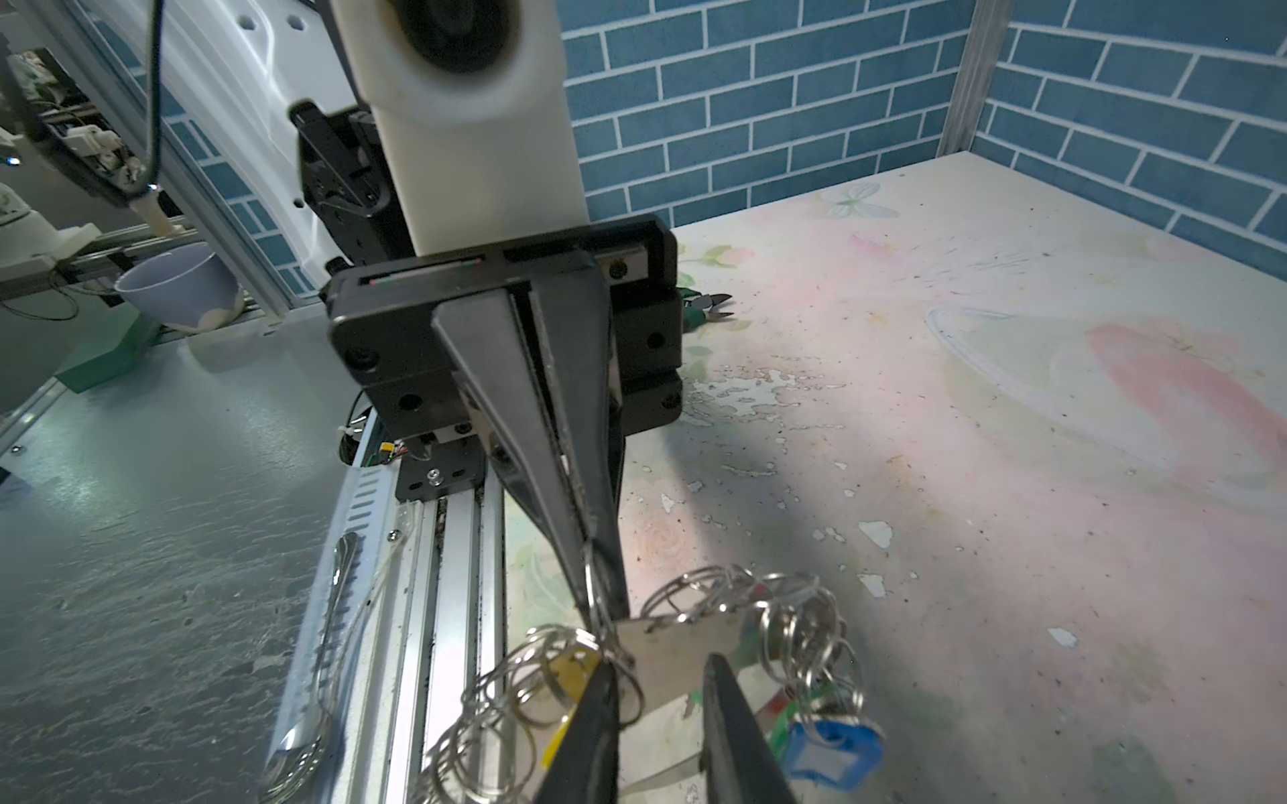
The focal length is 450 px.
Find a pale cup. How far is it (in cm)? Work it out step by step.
Position in the image: (178, 289)
Edge pixels: (155, 256), (211, 330)
Span in pixels = sqrt((211 - 155)^2 + (330 - 256)^2) = 93 px
Actual span: about 12.5 cm
Distance = focal length * actual span / span in pixels = 450 * 12.5 / 93 = 60.5 cm
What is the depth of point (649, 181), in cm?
64.3
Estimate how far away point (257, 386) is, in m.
0.507
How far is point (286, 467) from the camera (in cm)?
41.3
